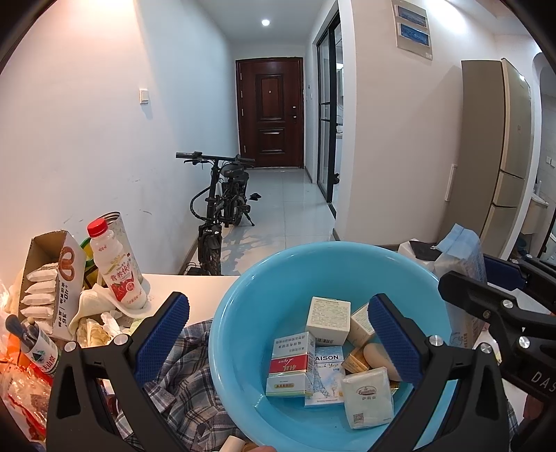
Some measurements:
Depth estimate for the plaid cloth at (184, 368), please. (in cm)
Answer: approximately 23.2cm
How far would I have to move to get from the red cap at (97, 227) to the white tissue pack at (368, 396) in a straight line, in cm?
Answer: approximately 44.8cm
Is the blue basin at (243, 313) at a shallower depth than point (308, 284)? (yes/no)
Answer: yes
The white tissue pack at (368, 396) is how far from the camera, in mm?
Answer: approximately 171mm
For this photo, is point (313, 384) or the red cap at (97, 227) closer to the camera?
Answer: point (313, 384)
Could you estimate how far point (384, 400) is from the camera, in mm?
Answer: approximately 159mm
